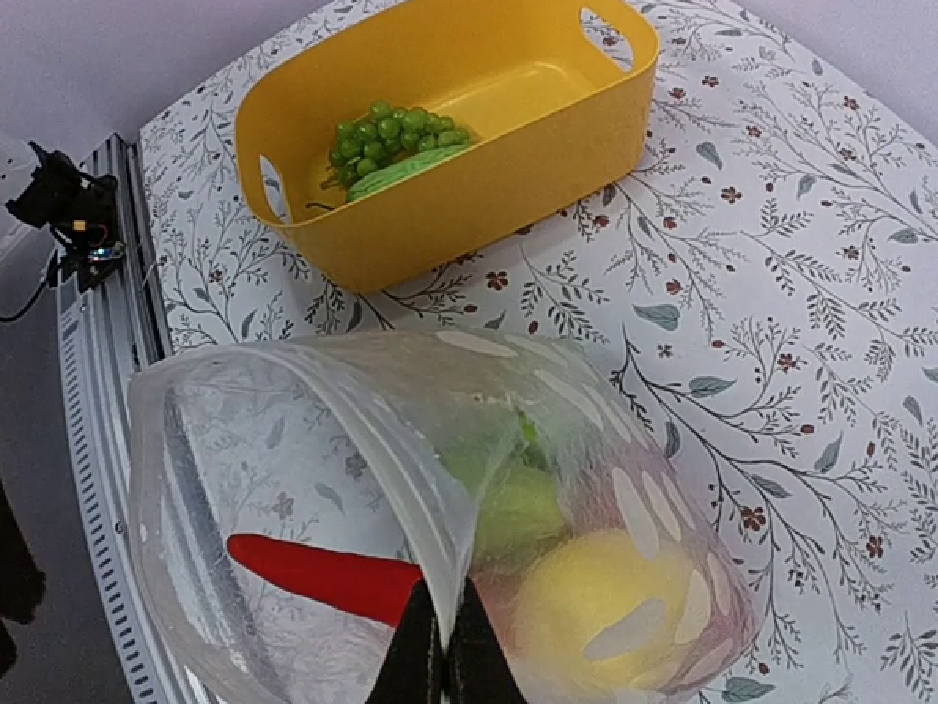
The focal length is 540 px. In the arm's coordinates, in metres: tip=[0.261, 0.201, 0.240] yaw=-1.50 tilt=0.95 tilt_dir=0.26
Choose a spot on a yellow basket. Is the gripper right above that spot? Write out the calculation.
Yellow basket: pixel (561, 122)
Where the gripper would land: (544, 583)
Error right in the image: about 0.048 m
Error up in the image: about 0.254 m
Image right, in the arm's axes = (cos(yaw), sin(yaw)) = (cos(-1.50), sin(-1.50)) = (0.071, -0.997)
Image up, in the arm's axes = (-sin(yaw), cos(yaw)) = (0.997, 0.071)
Move = error right * image right + error up * image up = 0.048 * (0.071, -0.997) + 0.254 * (0.997, 0.071) = (0.257, -0.030) m
New position = tip + move = (0.261, 0.201) + (0.257, -0.030) = (0.518, 0.171) m
Distance to move = sqrt(0.257^2 + (-0.030)^2) = 0.259 m
Lined up (within 0.02 m)? 0.259 >= 0.02, so no
